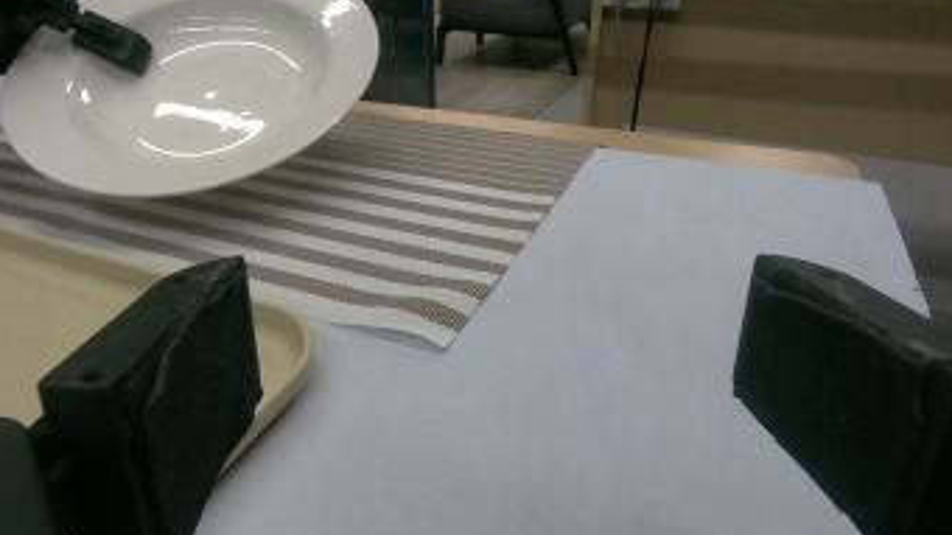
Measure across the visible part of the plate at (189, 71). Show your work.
Real size ≈ 21.3 cm
Opposite edges: (7, 82), (368, 82)
Size in pixels = 368 - 7 = 361 px
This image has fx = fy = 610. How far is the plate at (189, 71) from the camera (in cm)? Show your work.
Depth = focal length × real size / size in pixels = 610 × 21.3 / 361 = 36.0 cm
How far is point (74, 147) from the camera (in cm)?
34.3
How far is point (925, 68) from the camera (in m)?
1.251
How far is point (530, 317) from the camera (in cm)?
25.5
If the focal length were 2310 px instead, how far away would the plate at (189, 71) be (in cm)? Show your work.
Depth = focal length × real size / size in pixels = 2310 × 21.3 / 361 = 136.3 cm
